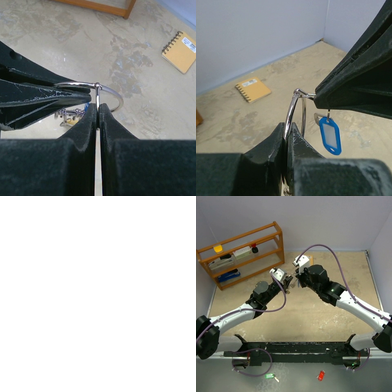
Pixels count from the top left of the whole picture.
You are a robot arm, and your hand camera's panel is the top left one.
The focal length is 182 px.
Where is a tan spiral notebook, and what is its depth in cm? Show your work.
Pixel: (182, 51)
Opposite edges: (170, 41), (194, 61)
Span in the image = √((194 - 170)² + (61 - 41)²) = 31 px
Physical span ≈ 8.4 cm
Distance = focal length · physical span / span in the image = 182 · 8.4 / 31 = 49.3 cm
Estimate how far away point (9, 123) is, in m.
0.153
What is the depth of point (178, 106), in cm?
45.5
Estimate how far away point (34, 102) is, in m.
0.135
